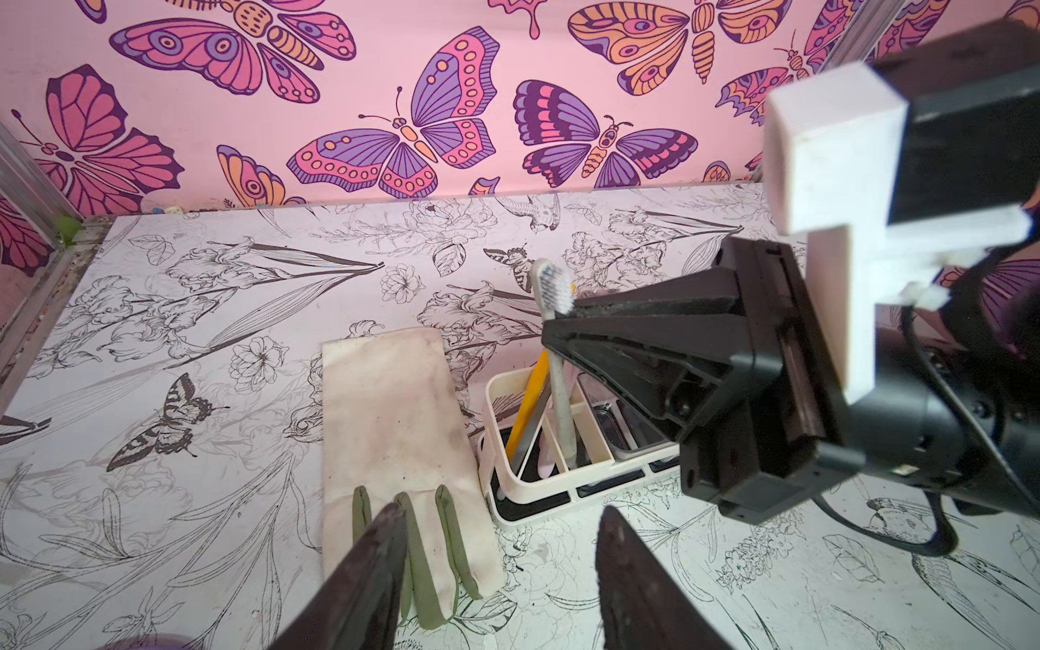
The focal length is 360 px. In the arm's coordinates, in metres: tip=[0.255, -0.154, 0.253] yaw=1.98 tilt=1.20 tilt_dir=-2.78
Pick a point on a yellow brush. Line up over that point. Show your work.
Yellow brush: pixel (539, 377)
Going straight down, the gripper lands at: (462, 615)
Gap right in the image ≈ 0.044 m
Gap up in the image ≈ 0.126 m
Image right, in the arm's axes = (cos(yaw), sin(yaw)) = (cos(1.98), sin(1.98)) = (-0.398, 0.917)
Image up, in the arm's axes = (-sin(yaw), cos(yaw)) = (-0.917, -0.398)
Move = gap right * image right + gap up * image up = 0.044 * (-0.398, 0.917) + 0.126 * (-0.917, -0.398) = (-0.133, -0.010) m
New position = tip + move = (0.255, -0.154) + (-0.133, -0.010) = (0.122, -0.164) m
Distance to move = sqrt((-0.133)^2 + (-0.010)^2) = 0.133 m
Lined up already (within 0.02 m)? 0.133 >= 0.02, so no
